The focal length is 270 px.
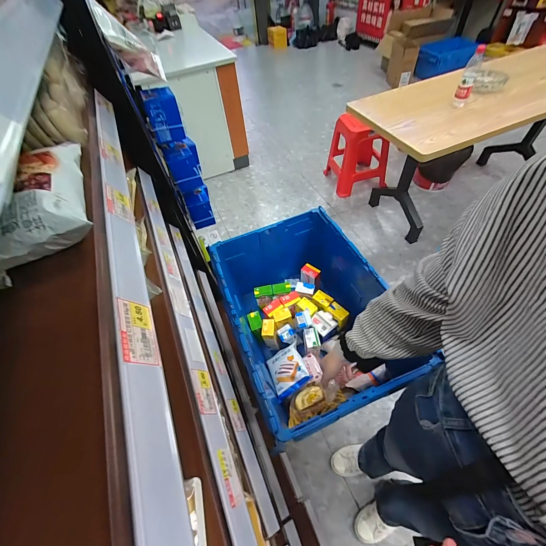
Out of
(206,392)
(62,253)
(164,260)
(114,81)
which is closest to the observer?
(62,253)

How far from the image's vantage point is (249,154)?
95.85 inches

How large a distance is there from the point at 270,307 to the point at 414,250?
119.2 cm

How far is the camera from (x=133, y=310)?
0.266 meters

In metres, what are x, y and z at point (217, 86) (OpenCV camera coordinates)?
(-0.401, -1.344, 1.927)

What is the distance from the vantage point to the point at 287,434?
0.537 m

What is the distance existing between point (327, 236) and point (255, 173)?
1.561 meters

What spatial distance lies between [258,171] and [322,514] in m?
2.248

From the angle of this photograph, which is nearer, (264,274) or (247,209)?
(264,274)

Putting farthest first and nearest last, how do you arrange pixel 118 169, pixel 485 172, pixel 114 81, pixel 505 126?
pixel 485 172, pixel 505 126, pixel 114 81, pixel 118 169

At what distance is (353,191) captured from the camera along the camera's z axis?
2.043 metres

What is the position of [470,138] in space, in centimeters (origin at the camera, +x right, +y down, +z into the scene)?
(83.5, -56.6, 112.8)

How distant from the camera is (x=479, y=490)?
0.976ft

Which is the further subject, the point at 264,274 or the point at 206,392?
the point at 264,274

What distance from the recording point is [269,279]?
1.075 metres

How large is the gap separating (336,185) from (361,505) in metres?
1.892

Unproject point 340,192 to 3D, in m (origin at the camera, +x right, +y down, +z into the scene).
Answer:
(0.518, -0.611, 2.039)

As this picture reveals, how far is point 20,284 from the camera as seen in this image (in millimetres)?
281

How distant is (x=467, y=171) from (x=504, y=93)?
714 mm

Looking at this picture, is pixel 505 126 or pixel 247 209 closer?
pixel 505 126

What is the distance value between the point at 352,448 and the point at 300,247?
83.8 cm

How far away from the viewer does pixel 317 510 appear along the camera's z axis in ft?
3.215

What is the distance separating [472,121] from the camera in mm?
1174
